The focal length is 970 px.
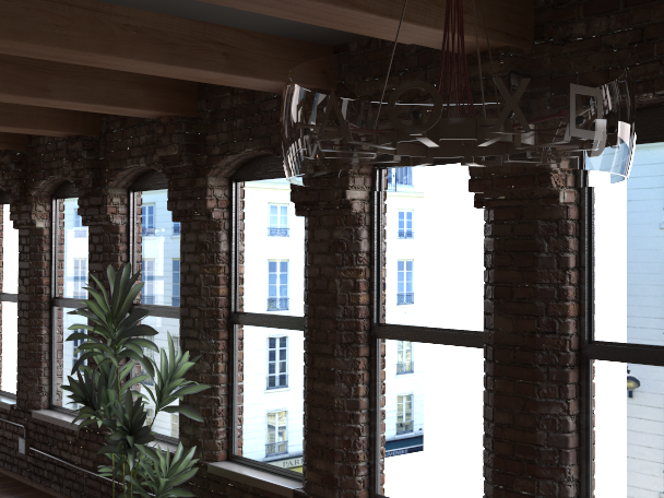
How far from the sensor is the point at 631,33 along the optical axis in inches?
167

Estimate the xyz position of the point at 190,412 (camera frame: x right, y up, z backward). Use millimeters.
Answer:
(-946, -1091, -6470)

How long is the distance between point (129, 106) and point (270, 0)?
2995 mm

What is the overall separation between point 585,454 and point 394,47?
3.25m

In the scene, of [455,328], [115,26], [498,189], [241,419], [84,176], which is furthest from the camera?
[84,176]

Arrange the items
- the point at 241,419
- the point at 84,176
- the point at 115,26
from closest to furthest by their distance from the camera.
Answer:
the point at 115,26 < the point at 241,419 < the point at 84,176

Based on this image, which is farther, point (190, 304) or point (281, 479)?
point (190, 304)

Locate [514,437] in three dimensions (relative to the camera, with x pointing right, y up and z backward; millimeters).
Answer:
(893, -920, -4748)

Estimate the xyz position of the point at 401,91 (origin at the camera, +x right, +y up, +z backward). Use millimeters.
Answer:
(134, 306, -1872)

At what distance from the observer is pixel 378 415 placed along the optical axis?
18.8 feet

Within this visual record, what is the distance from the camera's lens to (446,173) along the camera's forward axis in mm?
2640

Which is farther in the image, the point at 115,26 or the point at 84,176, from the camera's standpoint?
the point at 84,176

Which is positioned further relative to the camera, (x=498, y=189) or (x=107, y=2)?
(x=107, y=2)

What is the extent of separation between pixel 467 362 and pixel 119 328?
2.41 meters

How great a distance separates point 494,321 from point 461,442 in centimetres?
79

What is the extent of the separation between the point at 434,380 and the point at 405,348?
0.27 metres

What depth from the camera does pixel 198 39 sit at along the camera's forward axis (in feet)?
16.8

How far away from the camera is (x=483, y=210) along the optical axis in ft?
17.0

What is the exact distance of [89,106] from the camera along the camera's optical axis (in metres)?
6.38

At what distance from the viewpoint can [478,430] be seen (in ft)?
16.9

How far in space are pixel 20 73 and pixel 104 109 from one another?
0.68 metres

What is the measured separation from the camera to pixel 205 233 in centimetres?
687

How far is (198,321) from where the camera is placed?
6.89 metres
